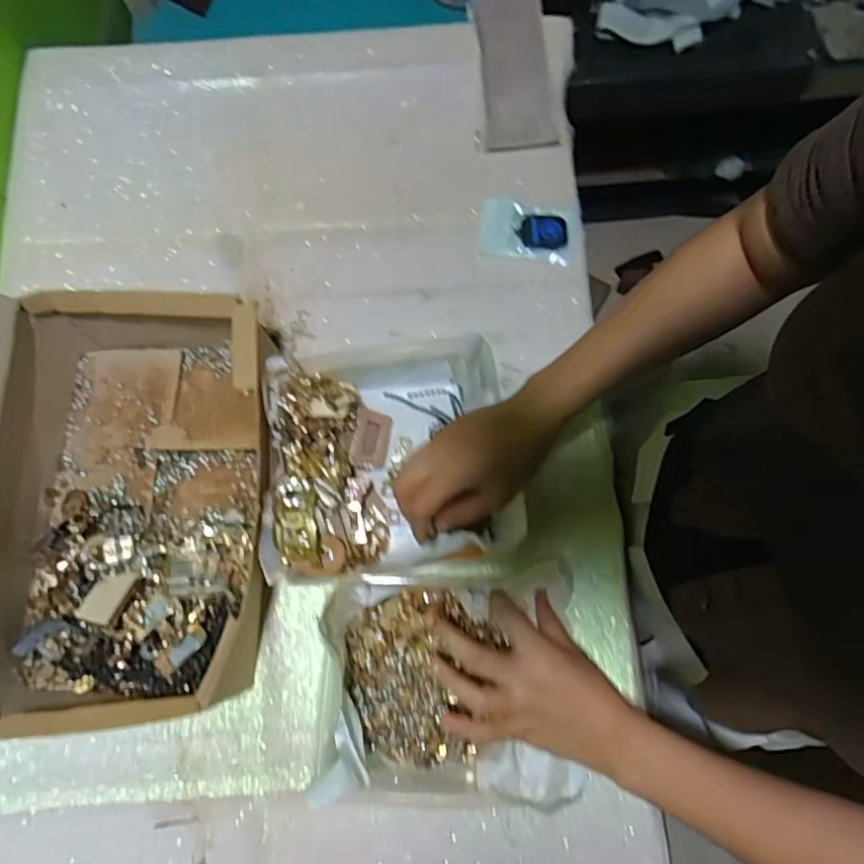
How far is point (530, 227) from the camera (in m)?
0.618
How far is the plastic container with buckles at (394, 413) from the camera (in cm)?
52.4
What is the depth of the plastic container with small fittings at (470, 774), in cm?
45.9
